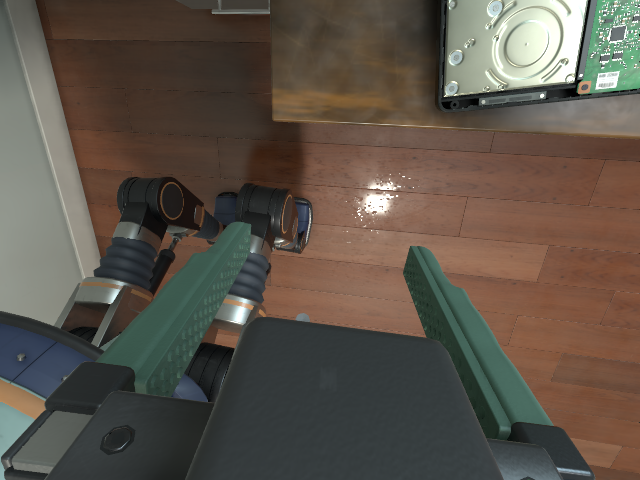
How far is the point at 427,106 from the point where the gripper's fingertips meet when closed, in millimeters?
206

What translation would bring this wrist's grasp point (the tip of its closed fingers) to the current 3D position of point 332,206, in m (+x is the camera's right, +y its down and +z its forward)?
(0.039, -0.122, 0.967)

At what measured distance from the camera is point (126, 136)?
1.16 metres

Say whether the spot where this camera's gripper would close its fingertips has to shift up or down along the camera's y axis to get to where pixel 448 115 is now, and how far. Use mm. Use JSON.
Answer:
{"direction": "up", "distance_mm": 119}

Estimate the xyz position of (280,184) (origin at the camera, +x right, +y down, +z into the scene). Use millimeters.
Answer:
(-138, -194, 1136)

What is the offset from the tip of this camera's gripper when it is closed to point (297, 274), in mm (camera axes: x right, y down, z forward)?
(-92, 130, 1096)

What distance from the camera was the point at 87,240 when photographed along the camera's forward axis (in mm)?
1313

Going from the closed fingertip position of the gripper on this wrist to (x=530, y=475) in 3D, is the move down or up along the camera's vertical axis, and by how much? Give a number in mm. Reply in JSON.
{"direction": "down", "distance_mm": 35}

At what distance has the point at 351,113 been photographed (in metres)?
0.31

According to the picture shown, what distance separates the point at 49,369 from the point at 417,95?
0.42m

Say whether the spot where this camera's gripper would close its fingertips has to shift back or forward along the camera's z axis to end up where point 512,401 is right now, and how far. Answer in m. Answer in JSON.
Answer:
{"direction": "back", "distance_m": 0.088}

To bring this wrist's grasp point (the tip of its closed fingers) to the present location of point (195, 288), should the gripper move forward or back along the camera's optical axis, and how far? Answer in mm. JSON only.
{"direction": "back", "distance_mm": 62}

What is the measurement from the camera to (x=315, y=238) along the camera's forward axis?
46.98 inches

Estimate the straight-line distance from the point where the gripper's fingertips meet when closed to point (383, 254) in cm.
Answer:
103.1

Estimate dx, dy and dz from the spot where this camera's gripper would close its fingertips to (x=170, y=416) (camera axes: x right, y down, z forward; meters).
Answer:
(-0.030, 0.026, -0.113)

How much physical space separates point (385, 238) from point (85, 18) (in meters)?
1.21

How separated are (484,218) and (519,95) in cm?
88.1

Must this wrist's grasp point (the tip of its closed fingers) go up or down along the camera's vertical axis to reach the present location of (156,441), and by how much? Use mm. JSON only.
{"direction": "down", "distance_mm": 28}

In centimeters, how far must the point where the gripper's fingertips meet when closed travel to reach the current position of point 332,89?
20.2

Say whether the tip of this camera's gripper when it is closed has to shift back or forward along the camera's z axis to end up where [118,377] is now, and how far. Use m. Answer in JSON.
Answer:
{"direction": "back", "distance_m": 0.098}
